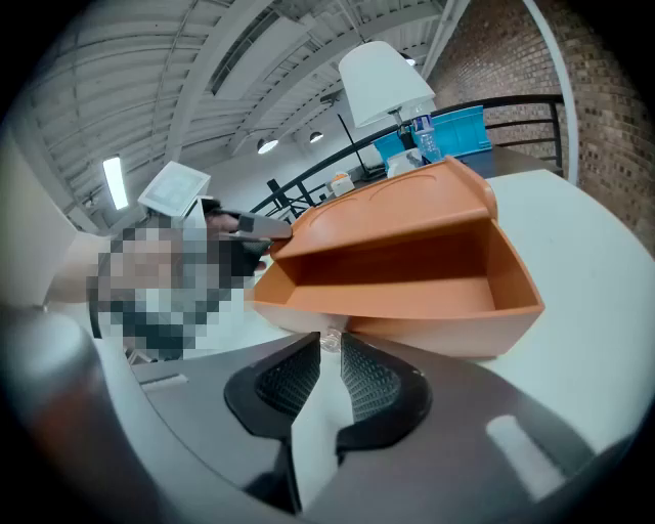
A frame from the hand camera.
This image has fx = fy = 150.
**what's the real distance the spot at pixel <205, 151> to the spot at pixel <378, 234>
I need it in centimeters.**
about 542.0 cm

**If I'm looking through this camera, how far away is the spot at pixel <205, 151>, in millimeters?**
about 3050 mm

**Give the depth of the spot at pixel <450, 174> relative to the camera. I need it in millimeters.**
about 125 mm

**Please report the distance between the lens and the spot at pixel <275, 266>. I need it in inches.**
about 8.3 in

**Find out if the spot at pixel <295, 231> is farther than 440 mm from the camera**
no

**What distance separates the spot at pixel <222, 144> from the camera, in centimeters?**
about 333.8 cm

